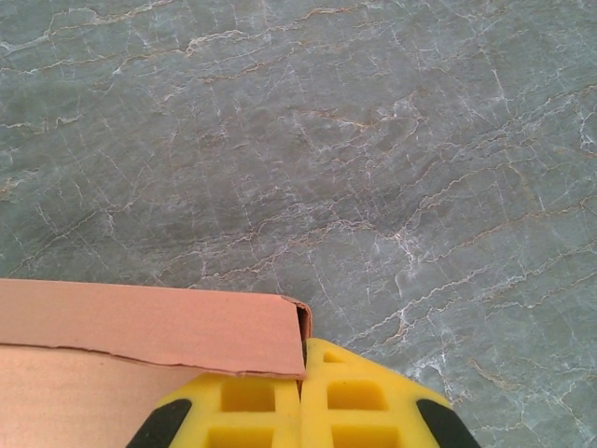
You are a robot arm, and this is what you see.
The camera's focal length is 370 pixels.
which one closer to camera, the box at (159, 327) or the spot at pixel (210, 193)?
Should be the box at (159, 327).
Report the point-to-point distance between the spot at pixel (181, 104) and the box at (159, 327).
roughly 18.6 centimeters
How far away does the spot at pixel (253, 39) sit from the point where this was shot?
The camera is 24.3 centimeters from the spot at pixel (253, 39).
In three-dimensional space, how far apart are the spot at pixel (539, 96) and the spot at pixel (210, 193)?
approx 22.5 centimeters
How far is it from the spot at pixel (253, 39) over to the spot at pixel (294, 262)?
approx 15.1 centimeters
